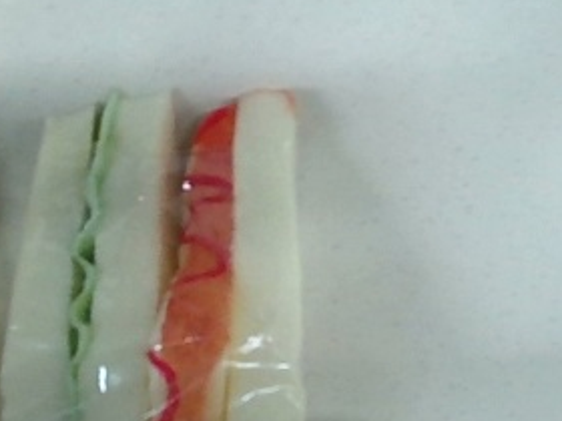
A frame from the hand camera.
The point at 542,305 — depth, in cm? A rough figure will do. 17 cm
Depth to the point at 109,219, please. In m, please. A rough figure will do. 0.14 m
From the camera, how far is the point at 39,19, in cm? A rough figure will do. 16 cm
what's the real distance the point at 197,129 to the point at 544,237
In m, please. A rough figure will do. 0.08 m
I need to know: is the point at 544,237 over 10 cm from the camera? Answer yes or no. yes
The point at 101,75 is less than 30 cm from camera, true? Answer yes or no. yes
